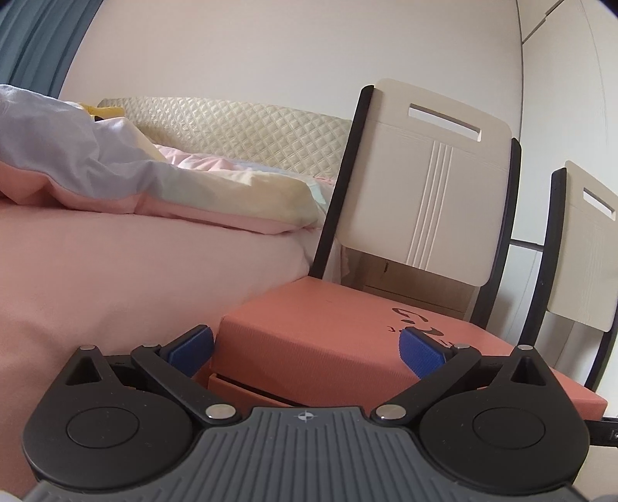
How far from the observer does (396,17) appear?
109.0 cm

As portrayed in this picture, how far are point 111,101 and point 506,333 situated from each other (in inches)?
98.07

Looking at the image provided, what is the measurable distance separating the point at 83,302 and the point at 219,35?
1.788 metres

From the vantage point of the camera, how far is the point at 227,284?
0.716 ft

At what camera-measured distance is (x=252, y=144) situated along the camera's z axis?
1211 mm

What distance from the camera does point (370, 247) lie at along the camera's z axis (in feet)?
1.498

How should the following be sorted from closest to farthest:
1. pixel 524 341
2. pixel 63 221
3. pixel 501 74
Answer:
pixel 63 221, pixel 524 341, pixel 501 74

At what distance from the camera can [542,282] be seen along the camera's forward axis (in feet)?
1.350

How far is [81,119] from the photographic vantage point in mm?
226

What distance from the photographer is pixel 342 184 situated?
1.490 feet

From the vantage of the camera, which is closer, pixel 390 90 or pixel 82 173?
pixel 82 173

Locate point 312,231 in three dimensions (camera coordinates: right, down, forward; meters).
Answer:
(0.014, -0.052, 0.537)

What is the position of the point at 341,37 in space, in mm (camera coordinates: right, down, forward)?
(187, -1140, 1159)

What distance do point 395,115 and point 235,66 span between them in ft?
4.069

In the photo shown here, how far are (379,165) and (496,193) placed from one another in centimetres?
22.0

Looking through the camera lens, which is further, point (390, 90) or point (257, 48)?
point (257, 48)

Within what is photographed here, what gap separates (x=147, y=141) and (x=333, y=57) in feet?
4.060

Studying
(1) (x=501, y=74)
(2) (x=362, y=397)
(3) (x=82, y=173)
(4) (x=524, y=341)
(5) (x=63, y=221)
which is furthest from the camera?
(1) (x=501, y=74)

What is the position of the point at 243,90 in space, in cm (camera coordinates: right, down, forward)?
(-31.3, -85.5, 126.8)

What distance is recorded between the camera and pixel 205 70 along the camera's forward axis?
50.56 inches

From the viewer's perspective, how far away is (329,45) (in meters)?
1.175

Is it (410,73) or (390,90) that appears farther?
(410,73)

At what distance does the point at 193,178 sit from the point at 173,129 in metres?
1.240
